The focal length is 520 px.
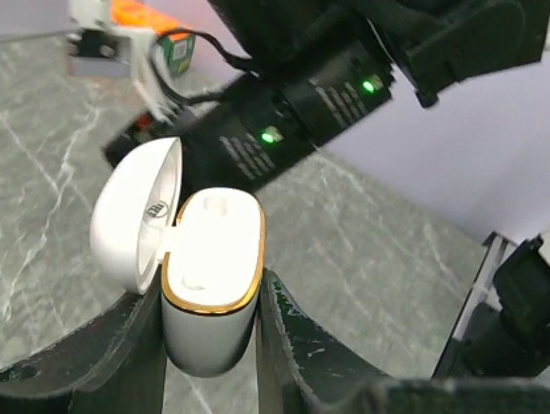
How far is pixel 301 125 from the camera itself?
0.905 ft

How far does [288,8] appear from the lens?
0.236 m

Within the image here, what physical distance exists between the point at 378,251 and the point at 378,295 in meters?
0.079

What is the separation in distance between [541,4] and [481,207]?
1.836 ft

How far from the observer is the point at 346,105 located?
0.272 metres

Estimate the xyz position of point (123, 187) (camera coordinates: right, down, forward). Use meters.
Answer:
(-0.034, -0.004, 0.116)

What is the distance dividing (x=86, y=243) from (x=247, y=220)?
0.388 m

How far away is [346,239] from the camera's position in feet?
2.103

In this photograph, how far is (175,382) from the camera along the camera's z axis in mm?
402

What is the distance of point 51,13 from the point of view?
0.801 m

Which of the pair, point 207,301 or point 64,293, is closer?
point 207,301

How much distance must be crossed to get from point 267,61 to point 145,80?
0.078 m

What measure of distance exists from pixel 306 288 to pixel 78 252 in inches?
9.12

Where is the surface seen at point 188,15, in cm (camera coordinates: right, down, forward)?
(-15.1, -33.5, 90.5)

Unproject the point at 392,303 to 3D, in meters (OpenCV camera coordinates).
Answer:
(0.128, 0.105, 0.575)

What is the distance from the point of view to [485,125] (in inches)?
28.79

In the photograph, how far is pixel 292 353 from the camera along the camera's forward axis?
0.086 metres

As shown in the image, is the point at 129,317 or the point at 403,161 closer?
the point at 129,317

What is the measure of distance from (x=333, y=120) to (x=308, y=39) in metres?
0.046

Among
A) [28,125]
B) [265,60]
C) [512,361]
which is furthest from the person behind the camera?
[28,125]

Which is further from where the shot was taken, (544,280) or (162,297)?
(544,280)

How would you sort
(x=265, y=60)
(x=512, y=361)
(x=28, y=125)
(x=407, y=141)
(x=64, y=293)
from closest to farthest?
(x=265, y=60), (x=64, y=293), (x=512, y=361), (x=28, y=125), (x=407, y=141)

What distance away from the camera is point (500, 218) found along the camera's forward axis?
2.517ft
